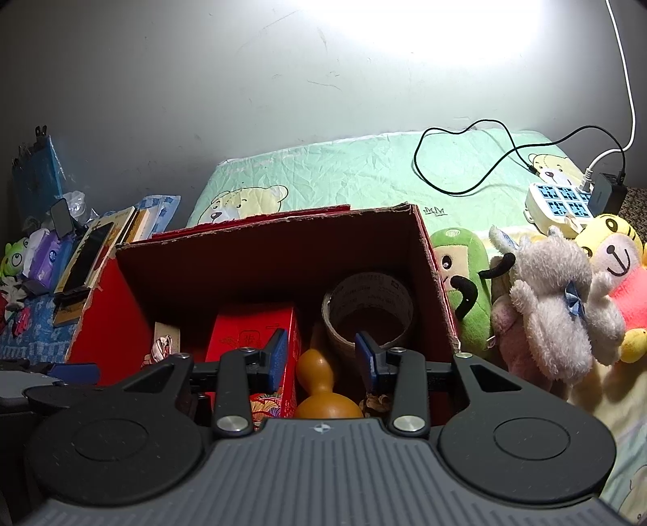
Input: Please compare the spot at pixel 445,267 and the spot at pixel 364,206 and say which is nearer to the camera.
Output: the spot at pixel 445,267
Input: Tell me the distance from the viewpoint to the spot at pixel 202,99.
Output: 0.519 metres
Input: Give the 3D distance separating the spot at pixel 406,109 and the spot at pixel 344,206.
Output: 0.441 metres
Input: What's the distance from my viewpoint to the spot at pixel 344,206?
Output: 0.243 metres
